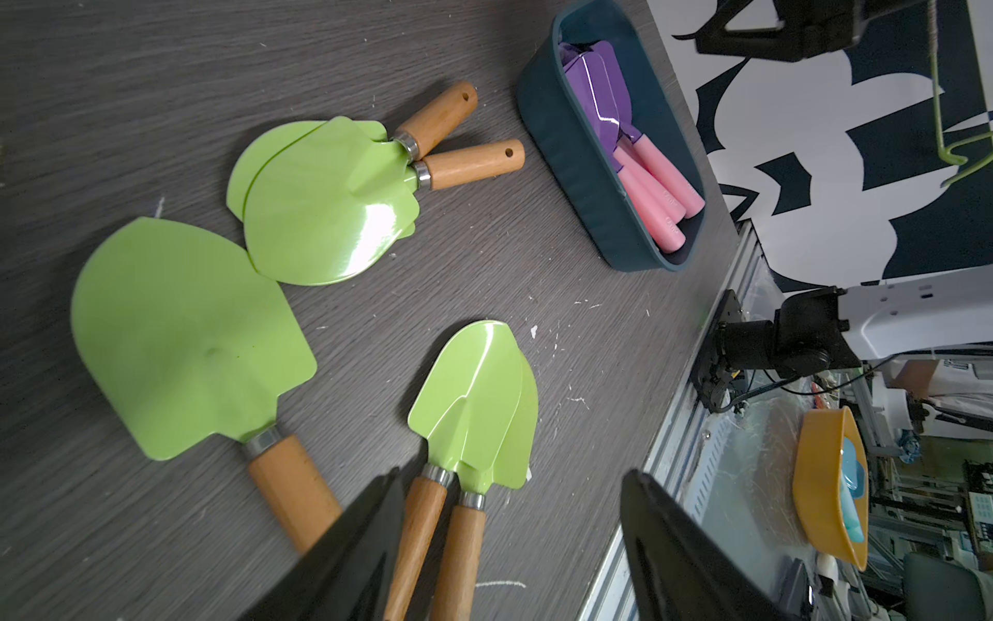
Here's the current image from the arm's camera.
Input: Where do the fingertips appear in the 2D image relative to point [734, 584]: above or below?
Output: In the 2D image, the fingertips are above point [734, 584].
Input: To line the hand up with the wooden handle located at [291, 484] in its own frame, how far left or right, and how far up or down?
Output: Move 0.099 meters to the left and 0.056 meters down.
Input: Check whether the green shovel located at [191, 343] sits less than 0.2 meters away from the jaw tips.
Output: Yes
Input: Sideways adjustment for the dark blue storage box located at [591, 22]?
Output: Maybe 0.082 meters to the right.
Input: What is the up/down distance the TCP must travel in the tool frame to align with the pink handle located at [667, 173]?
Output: 0.032 meters up relative to the gripper axis.
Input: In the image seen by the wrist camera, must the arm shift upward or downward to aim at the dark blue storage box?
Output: Up.
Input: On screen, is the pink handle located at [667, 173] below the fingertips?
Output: No.
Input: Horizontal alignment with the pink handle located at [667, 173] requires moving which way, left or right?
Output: Right, I think.
